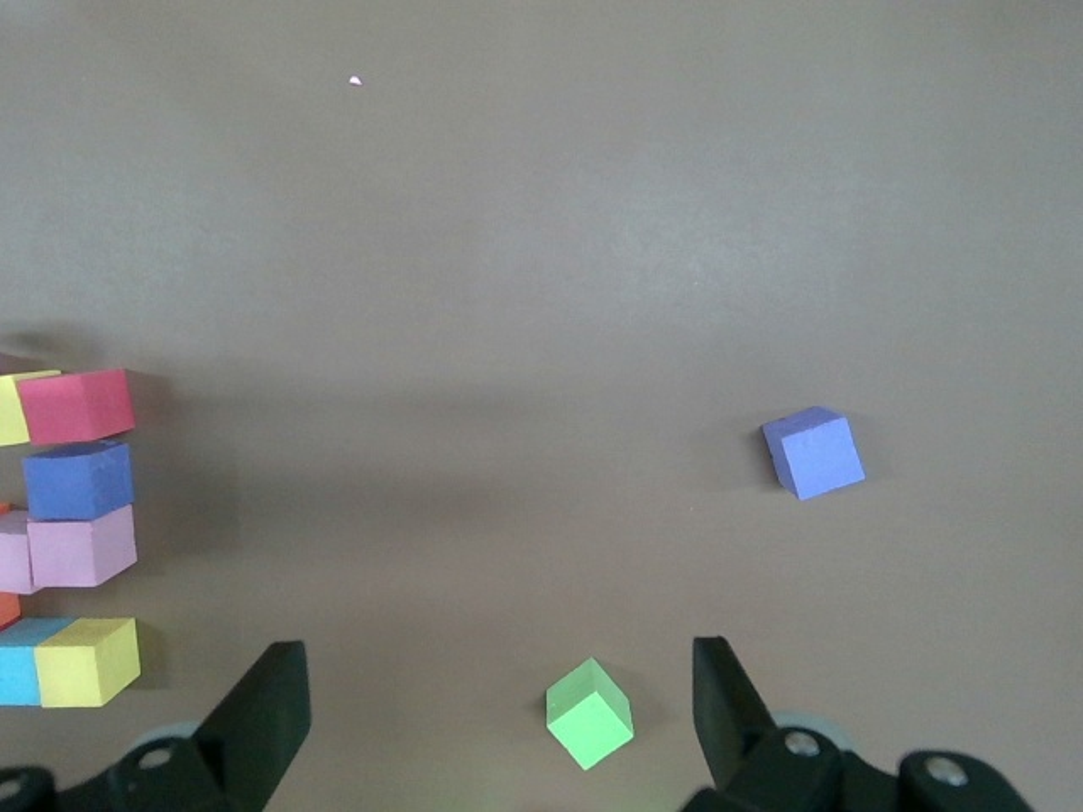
Query: Looking at the picture, what's the actual width of the purple foam cube at [814, 452]? I need it in centimeters. No need to be exact. Write numbers in words.
Result: Seven centimetres
